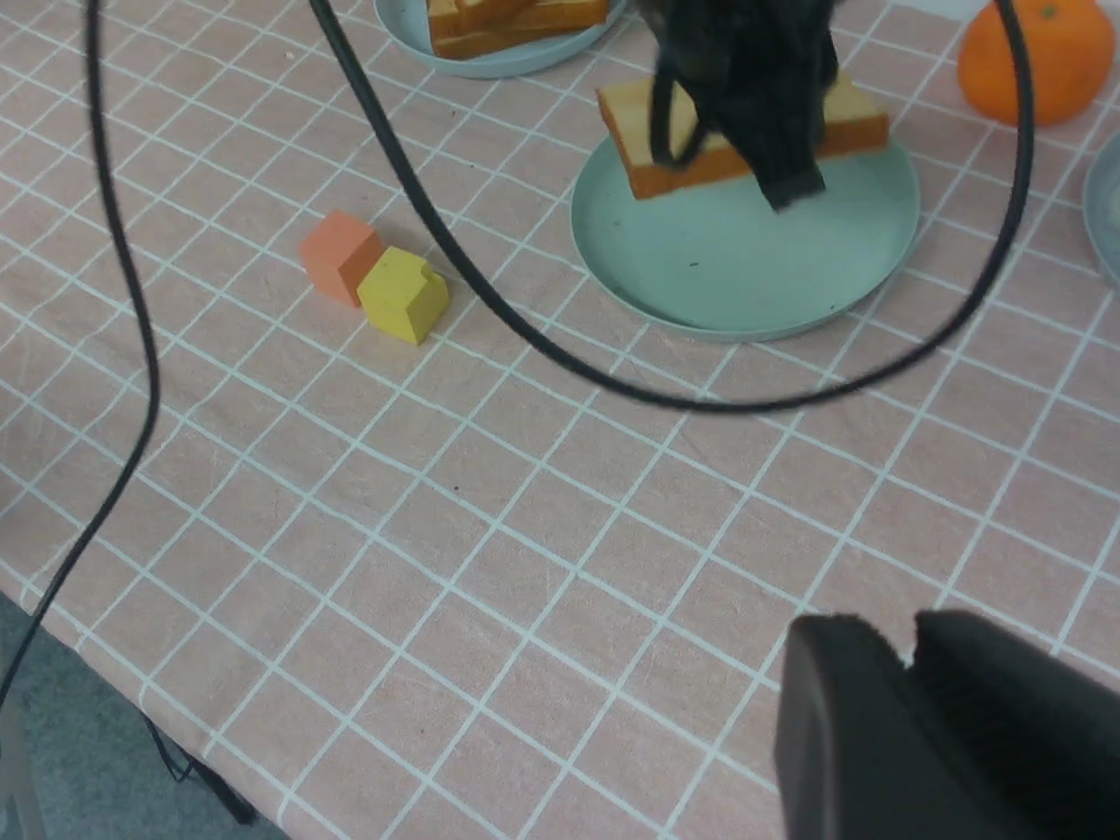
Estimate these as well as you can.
The range from the camera to the blue-grey plate at [520, 60] is 28 in.
The range from the camera to the orange cube at [340, 246] is 24 in.
